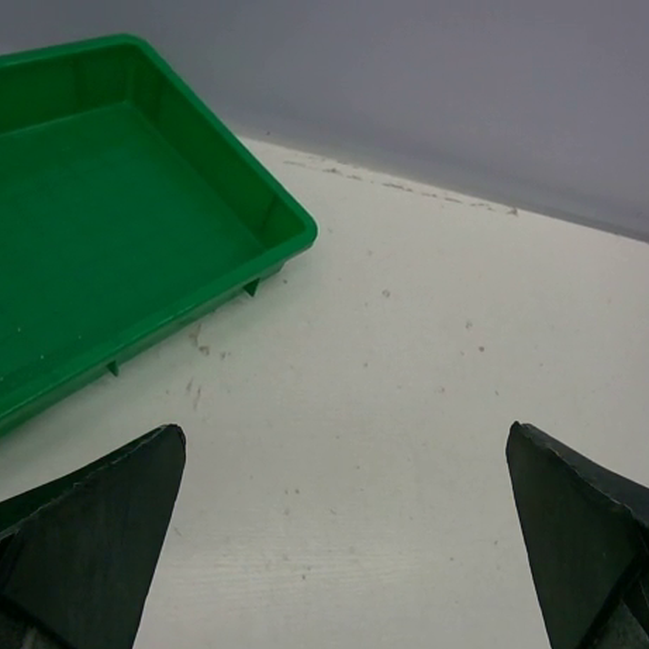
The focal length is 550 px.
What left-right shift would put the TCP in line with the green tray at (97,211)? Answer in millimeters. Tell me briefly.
Around 221 millimeters left.
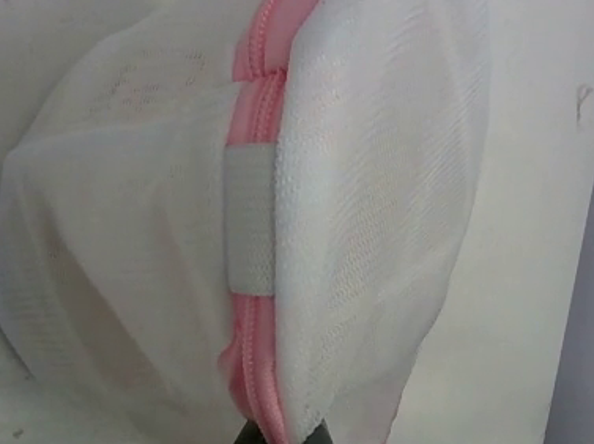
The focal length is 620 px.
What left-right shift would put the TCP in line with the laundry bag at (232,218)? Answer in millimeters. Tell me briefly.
Around 11 millimeters left.
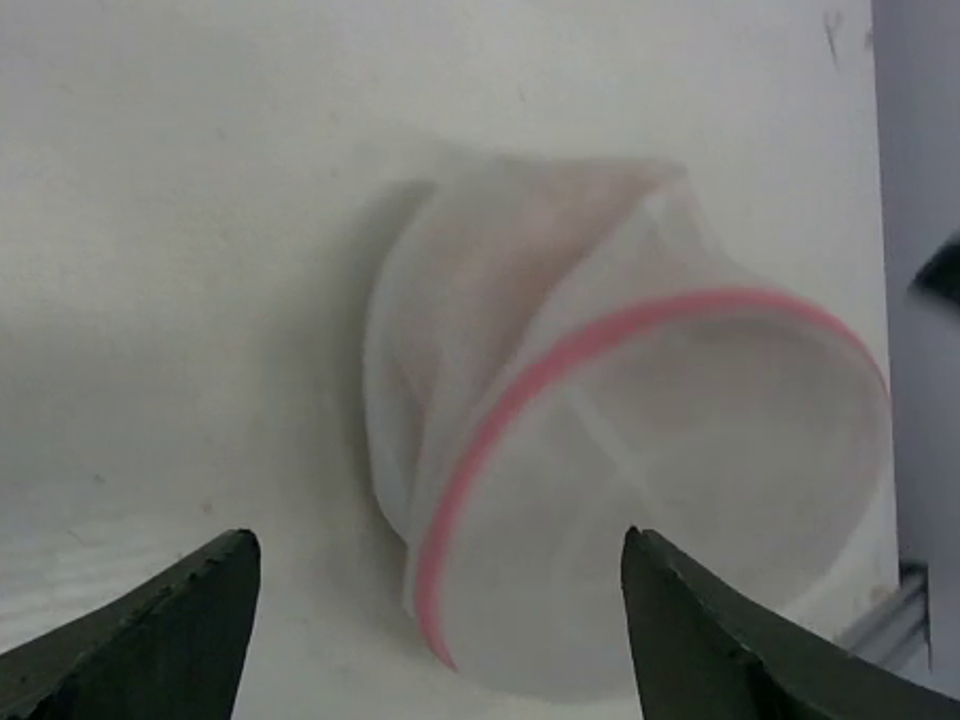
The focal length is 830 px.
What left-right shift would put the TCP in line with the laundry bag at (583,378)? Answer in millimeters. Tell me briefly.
Around 32 millimeters right.
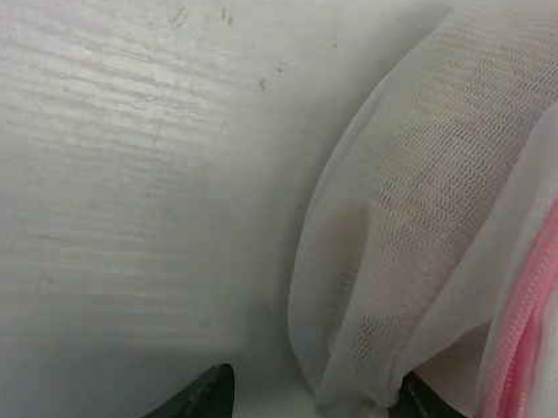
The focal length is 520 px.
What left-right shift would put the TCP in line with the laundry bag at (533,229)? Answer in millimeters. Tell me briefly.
Around 41 millimeters right.
